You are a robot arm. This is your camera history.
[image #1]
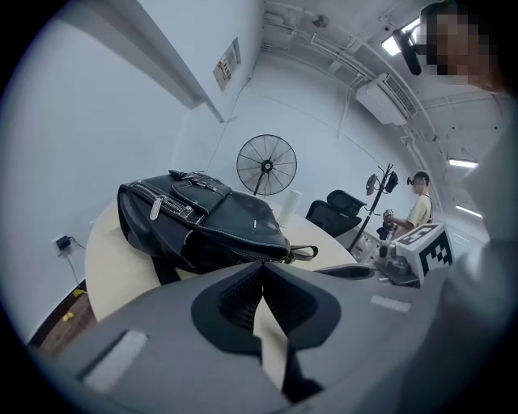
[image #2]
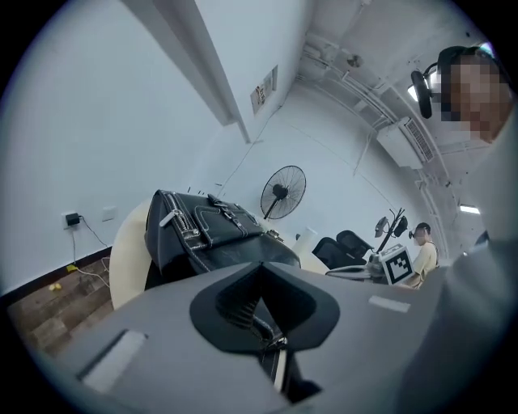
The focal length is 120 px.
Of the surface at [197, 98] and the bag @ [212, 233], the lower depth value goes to the bag @ [212, 233].
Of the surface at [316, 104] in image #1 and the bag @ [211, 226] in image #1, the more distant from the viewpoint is the surface at [316, 104] in image #1.
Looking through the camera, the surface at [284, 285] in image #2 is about 0.078m away.
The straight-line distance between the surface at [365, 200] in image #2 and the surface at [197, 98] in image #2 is 2.719m.
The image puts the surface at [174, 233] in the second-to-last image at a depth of 0.136m.
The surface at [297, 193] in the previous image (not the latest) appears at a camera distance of 0.499m.
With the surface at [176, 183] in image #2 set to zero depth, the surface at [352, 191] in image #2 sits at 0.857m.
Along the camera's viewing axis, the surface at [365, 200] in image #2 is 1.829m out.
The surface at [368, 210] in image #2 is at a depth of 1.842m.
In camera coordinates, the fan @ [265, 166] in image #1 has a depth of 1.507m.
